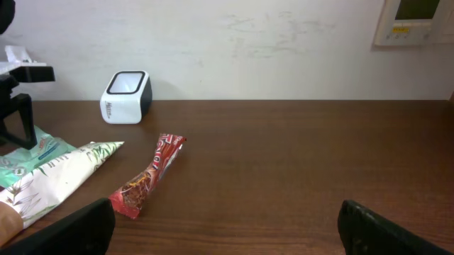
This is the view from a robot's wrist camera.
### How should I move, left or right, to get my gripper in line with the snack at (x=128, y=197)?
left

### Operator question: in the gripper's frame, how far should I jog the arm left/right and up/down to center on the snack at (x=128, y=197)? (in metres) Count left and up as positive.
(0.129, -0.142)

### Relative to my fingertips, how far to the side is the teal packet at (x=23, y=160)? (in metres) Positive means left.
0.319

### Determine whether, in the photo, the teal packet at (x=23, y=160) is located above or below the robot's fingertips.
above

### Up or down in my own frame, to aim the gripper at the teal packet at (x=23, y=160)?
down

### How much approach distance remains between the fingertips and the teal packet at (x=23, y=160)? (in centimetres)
23.0

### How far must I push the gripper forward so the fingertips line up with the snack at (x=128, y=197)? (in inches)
6.5

